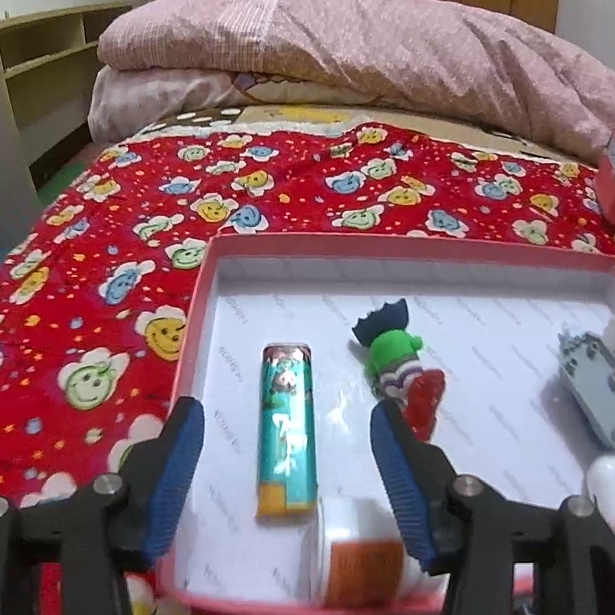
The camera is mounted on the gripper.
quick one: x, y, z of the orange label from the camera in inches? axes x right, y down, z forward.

[0.9, 2.9, 4.0]

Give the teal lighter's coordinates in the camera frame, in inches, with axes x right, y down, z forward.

[0.1, 2.1, 6.3]

